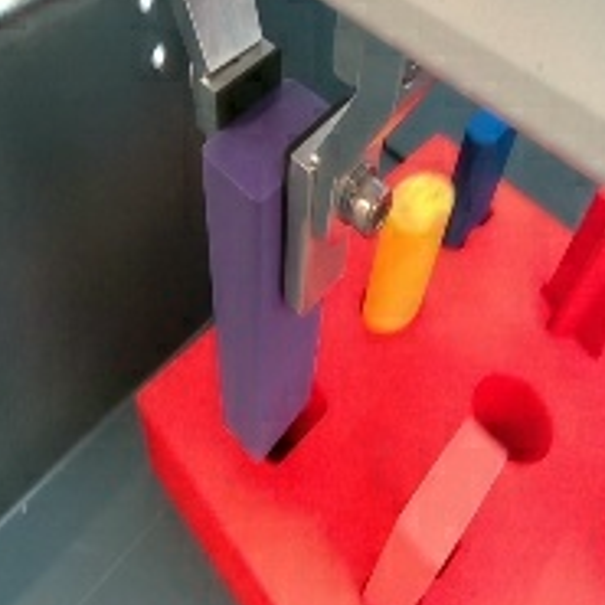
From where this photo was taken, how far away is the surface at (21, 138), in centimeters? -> 20 cm
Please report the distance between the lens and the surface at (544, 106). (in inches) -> 3 in
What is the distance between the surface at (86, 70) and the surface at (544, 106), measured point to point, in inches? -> 8 in
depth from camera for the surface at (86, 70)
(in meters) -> 0.22 m
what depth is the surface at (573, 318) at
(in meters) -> 0.26 m
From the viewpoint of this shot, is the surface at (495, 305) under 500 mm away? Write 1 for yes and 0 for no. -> 1
